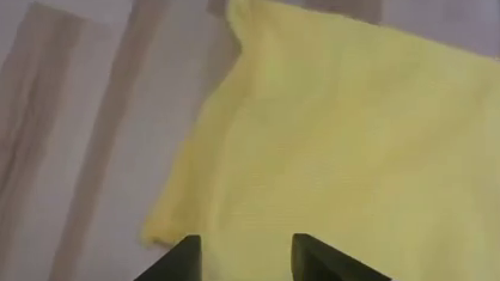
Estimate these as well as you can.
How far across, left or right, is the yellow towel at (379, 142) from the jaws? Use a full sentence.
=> To line the gripper up with the yellow towel at (379, 142), it needs to move 7.5 centimetres right.
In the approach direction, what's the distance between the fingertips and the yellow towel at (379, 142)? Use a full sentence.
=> Measured along the approach axis, the fingertips are short of the yellow towel at (379, 142) by 8.9 centimetres.
